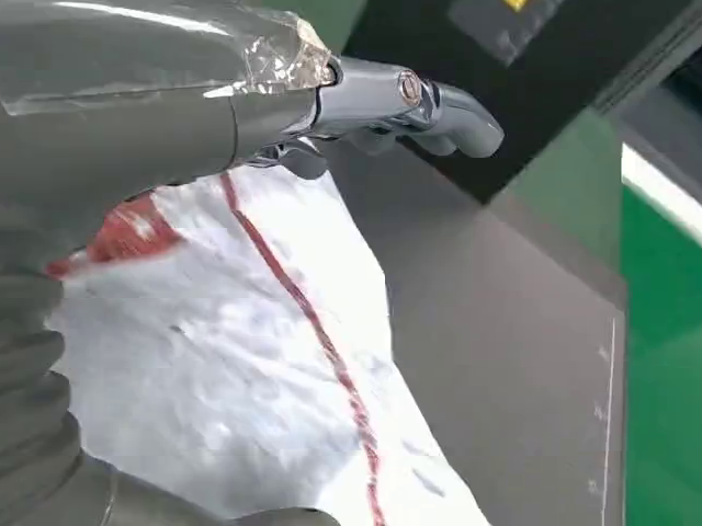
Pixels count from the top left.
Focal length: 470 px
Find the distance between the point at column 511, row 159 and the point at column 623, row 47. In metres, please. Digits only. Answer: 0.091
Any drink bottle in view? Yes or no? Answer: No.
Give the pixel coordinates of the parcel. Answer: column 241, row 363
